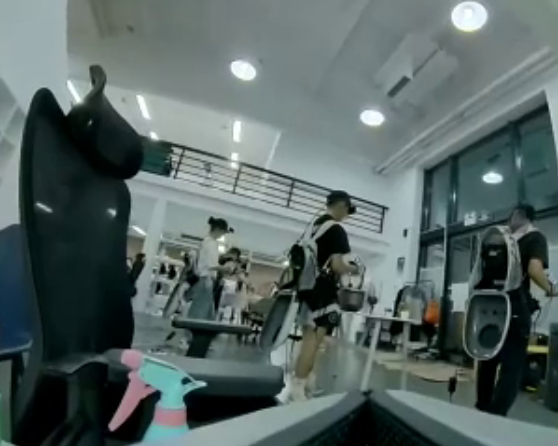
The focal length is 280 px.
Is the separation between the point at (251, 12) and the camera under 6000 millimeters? yes
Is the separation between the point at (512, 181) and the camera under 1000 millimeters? no
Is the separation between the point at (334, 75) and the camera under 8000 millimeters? yes
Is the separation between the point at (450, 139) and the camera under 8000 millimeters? yes
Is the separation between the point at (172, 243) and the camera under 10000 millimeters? yes
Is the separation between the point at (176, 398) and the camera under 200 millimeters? no
